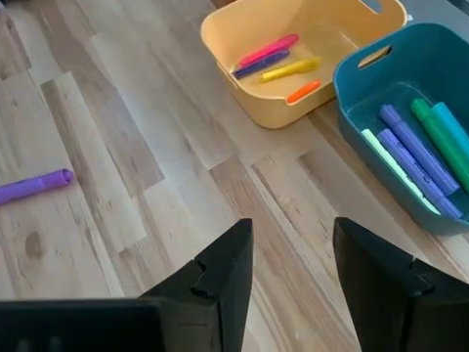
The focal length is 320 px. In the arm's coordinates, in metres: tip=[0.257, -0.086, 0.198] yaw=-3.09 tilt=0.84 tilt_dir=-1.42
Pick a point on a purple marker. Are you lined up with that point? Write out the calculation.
Purple marker: at (444, 180)
Where the gripper would land if it went straight down: (301, 297)
Offset right in the image ≈ 0.150 m
Offset up in the image ≈ 0.109 m
Image right, in the arm's axes = (cos(yaw), sin(yaw)) = (cos(-3.09), sin(-3.09)) = (-0.999, -0.052)
Image up, in the arm's axes = (-sin(yaw), cos(yaw)) = (0.052, -0.999)
Move = offset right × image right + offset up × image up = 0.150 × (-0.999, -0.052) + 0.109 × (0.052, -0.999) = (-0.144, -0.117) m
Target = tip + move = (0.257, -0.086) + (-0.144, -0.117) = (0.113, -0.203) m
Length of the move = √((-0.144)² + (-0.117)²) = 0.186 m
Lined up (within 0.02 m)? 0.186 ≥ 0.02, so no
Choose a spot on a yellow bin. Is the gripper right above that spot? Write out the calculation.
Yellow bin: at (337, 25)
Where the gripper would land if it went straight down: (301, 297)
Offset right in the image ≈ 0.065 m
Offset up in the image ≈ 0.345 m
Image right, in the arm's axes = (cos(yaw), sin(yaw)) = (cos(-3.09), sin(-3.09)) = (-0.999, -0.052)
Image up, in the arm's axes = (-sin(yaw), cos(yaw)) = (0.052, -0.999)
Move = offset right × image right + offset up × image up = 0.065 × (-0.999, -0.052) + 0.345 × (0.052, -0.999) = (-0.047, -0.348) m
Target = tip + move = (0.257, -0.086) + (-0.047, -0.348) = (0.210, -0.434) m
Length of the move = √((-0.047)² + (-0.348)²) = 0.351 m
Lined up (within 0.02 m)? 0.351 ≥ 0.02, so no
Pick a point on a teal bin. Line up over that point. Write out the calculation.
Teal bin: at (433, 68)
Where the gripper would land if it went straight down: (301, 297)
Offset right in the image ≈ 0.162 m
Offset up in the image ≈ 0.240 m
Image right, in the arm's axes = (cos(yaw), sin(yaw)) = (cos(-3.09), sin(-3.09)) = (-0.999, -0.052)
Image up, in the arm's axes = (-sin(yaw), cos(yaw)) = (0.052, -0.999)
Move = offset right × image right + offset up × image up = 0.162 × (-0.999, -0.052) + 0.240 × (0.052, -0.999) = (-0.149, -0.248) m
Target = tip + move = (0.257, -0.086) + (-0.149, -0.248) = (0.108, -0.334) m
Length of the move = √((-0.149)² + (-0.248)²) = 0.289 m
Lined up already (within 0.02 m)? 0.289 ≥ 0.02, so no
